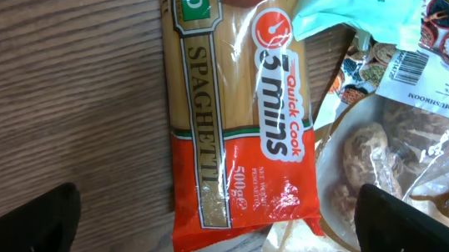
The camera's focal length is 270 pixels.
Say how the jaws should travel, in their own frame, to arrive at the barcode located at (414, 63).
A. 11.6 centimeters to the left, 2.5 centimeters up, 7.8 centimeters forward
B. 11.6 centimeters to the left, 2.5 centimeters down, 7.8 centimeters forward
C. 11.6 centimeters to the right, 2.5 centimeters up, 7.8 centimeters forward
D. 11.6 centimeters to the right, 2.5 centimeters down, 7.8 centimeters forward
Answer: C
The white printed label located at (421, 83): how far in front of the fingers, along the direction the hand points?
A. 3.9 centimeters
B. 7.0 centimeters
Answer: B
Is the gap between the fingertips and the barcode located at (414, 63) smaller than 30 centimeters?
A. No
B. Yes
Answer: B
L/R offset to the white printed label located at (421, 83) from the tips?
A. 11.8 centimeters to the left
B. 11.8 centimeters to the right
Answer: B
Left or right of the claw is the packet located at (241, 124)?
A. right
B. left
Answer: A
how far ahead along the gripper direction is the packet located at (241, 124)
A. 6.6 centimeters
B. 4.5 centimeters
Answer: B
